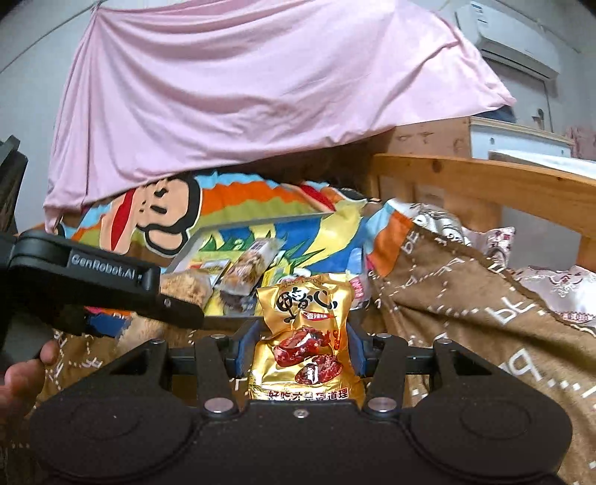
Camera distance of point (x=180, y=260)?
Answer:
0.519 metres
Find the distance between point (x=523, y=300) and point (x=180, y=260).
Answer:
0.545 metres
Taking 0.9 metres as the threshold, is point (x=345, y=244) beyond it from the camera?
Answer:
no
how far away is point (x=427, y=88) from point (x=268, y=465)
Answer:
0.753 metres
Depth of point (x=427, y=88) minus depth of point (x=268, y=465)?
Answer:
0.508 metres
